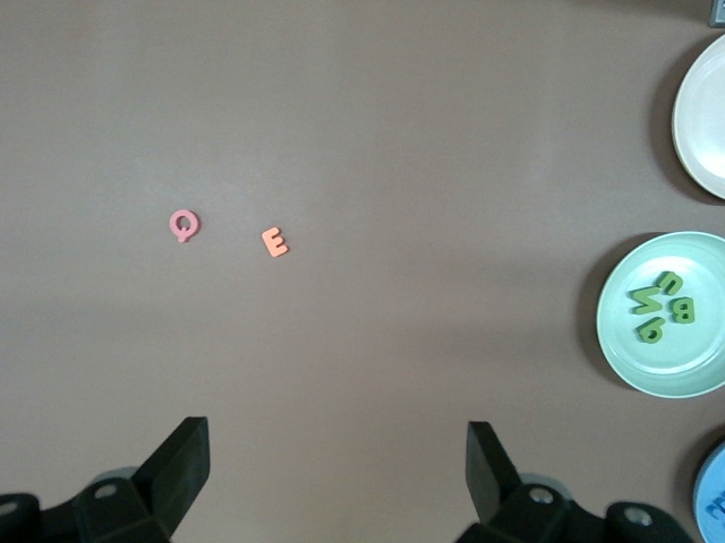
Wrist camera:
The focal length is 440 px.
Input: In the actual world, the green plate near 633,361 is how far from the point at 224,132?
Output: about 56.3 centimetres
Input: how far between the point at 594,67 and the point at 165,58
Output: about 50.0 centimetres
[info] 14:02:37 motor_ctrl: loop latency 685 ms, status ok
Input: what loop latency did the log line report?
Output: 685 ms
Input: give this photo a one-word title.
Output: sorting
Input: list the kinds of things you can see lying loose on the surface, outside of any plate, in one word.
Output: letters
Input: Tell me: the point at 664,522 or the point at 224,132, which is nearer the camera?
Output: the point at 664,522
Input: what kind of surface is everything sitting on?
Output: it's a plain, smooth greyish-brown surface.
